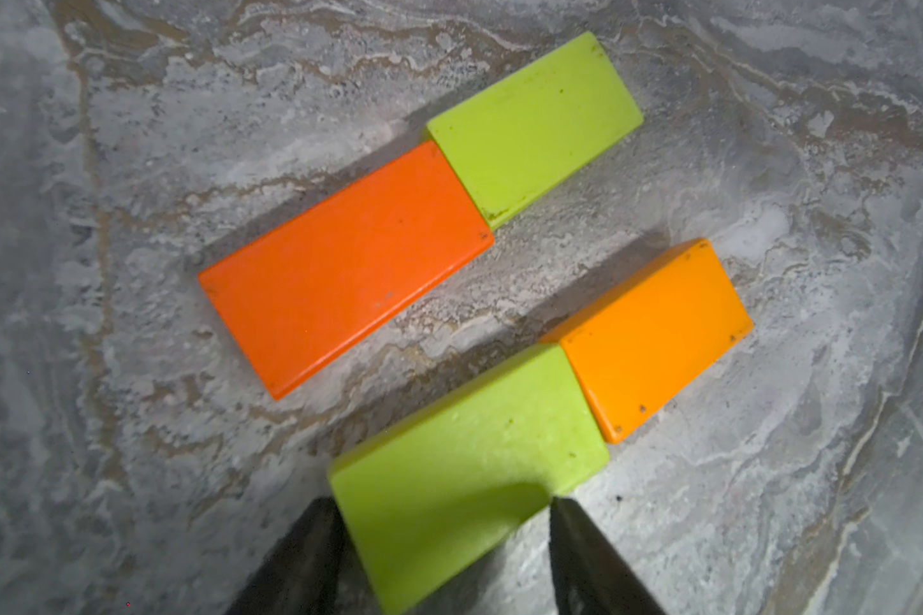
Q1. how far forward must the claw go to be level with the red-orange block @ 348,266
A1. 2.2 centimetres ahead.

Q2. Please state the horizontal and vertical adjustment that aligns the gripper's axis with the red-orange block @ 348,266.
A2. It's 2.2 centimetres left and 4.9 centimetres up in the gripper's frame.

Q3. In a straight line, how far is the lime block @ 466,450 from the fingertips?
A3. 2.0 centimetres from the fingertips.

